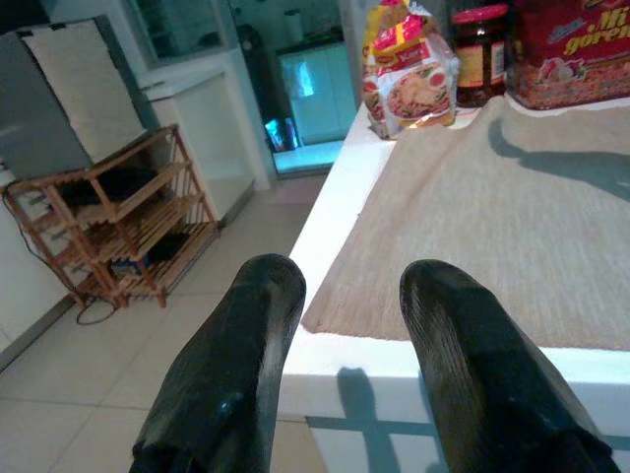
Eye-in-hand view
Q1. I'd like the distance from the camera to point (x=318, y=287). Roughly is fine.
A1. ~0.26 m

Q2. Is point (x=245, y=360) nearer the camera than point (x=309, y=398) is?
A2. Yes

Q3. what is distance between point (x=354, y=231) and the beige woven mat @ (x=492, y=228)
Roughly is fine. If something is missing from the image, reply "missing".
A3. ~0.10 m

